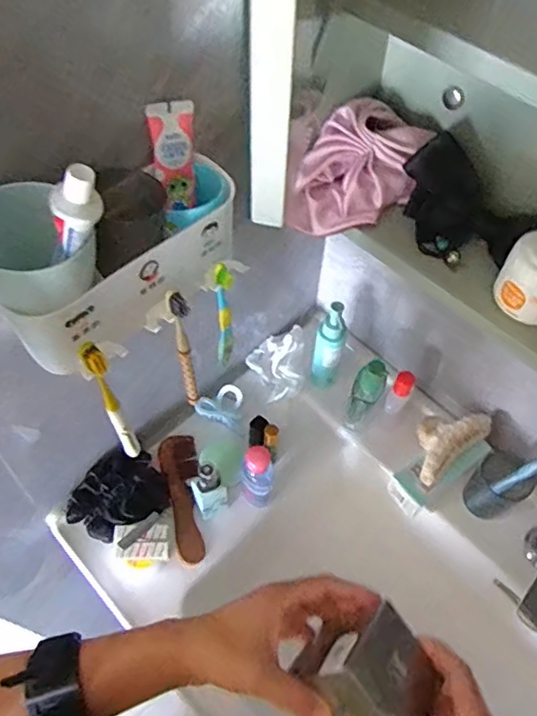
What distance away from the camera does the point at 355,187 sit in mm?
495

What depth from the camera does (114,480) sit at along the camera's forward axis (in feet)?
2.22

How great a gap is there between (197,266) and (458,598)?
618 mm

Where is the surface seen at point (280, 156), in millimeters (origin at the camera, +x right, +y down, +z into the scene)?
(6, -96, 266)

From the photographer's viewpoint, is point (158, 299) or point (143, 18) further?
point (158, 299)

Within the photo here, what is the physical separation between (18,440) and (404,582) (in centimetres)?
57.1

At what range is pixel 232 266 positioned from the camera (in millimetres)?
480

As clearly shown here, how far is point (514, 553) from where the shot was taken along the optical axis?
2.488 feet

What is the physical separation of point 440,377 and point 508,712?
17.82 inches

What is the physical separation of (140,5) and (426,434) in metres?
0.54

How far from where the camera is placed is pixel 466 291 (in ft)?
1.55

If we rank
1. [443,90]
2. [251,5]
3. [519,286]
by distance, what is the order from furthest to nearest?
[443,90], [519,286], [251,5]

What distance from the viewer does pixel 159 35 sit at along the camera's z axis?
396mm

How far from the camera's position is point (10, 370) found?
50.1cm

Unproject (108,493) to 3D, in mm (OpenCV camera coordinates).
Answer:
(-194, 164, 677)

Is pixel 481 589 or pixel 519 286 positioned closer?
pixel 519 286

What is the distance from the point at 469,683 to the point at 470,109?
0.44 m

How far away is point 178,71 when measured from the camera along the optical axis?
41.8 cm

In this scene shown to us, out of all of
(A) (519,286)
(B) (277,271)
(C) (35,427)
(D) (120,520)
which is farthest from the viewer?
(B) (277,271)

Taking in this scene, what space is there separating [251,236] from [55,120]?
0.29 meters

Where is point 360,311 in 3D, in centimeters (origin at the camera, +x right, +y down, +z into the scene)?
(13.2, -6.6, 80.4)

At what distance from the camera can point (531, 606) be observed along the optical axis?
548 millimetres

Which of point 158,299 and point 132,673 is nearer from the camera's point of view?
point 132,673
